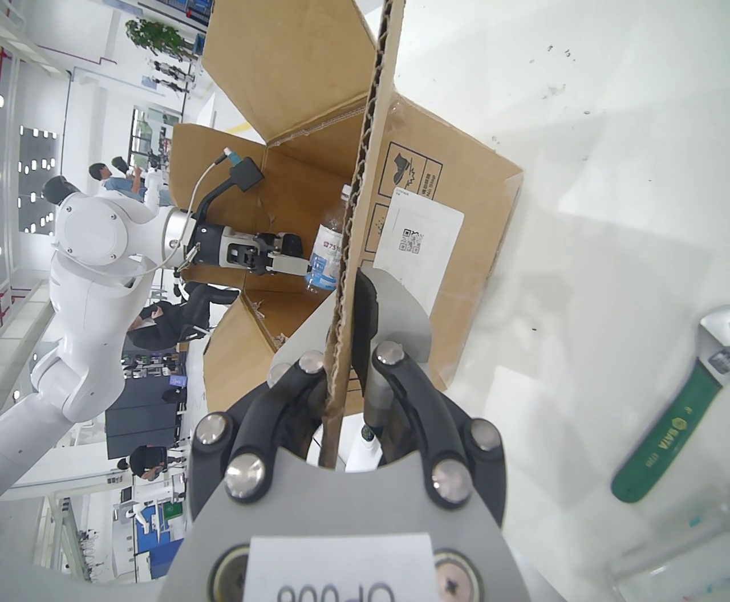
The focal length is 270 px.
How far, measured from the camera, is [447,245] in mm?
201

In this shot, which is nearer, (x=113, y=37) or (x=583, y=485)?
(x=583, y=485)

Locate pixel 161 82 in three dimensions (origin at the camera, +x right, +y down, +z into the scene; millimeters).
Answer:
(-3542, -3778, 4711)

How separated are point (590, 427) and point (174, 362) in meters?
5.919

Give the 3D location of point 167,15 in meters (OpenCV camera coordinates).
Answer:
(-2.746, -4.006, 3.609)

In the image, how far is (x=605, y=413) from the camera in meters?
0.192

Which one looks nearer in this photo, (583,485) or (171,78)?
(583,485)

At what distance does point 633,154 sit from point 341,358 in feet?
0.868

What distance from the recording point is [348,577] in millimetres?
41

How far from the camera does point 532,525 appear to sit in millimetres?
224

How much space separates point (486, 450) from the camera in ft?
0.210

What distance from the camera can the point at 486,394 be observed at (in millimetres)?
270

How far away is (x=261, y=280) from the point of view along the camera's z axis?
446 mm

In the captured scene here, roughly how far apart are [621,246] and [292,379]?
25.4 centimetres

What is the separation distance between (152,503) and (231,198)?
21.086ft

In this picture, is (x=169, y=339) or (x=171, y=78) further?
(x=171, y=78)

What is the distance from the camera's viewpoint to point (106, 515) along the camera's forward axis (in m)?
4.251
